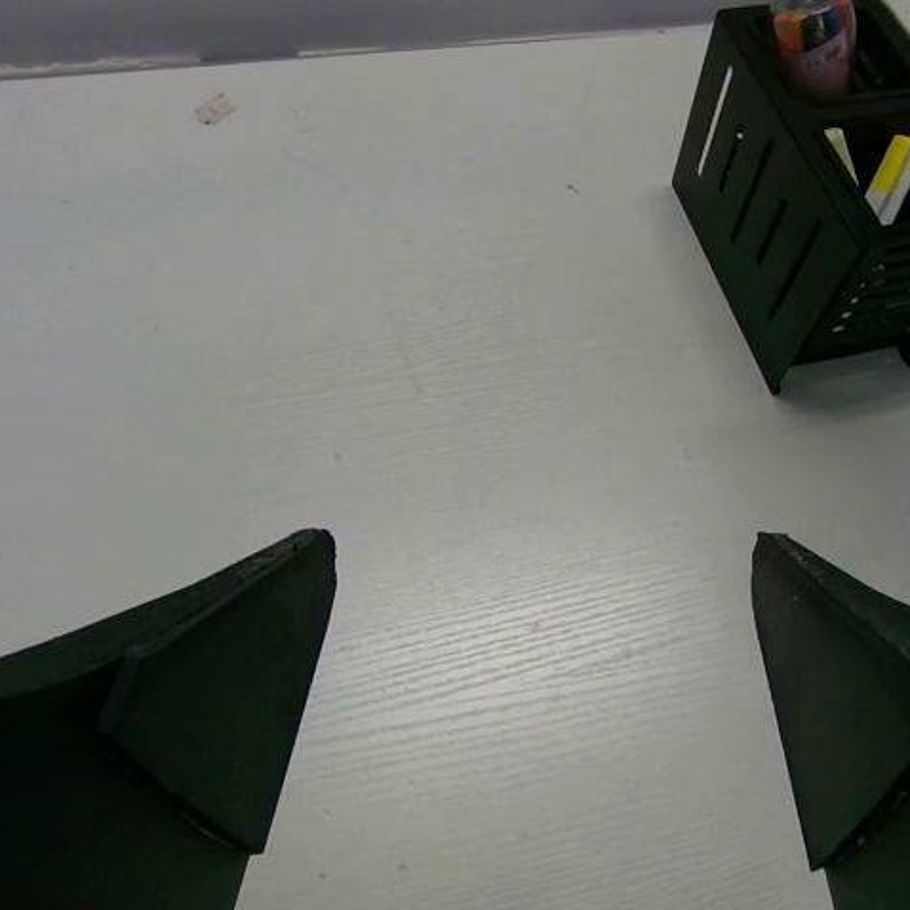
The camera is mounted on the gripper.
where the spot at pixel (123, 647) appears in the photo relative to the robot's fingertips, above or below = below
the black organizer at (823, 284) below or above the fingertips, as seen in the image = above
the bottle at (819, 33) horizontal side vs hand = right
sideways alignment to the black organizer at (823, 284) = right: 13.7 cm
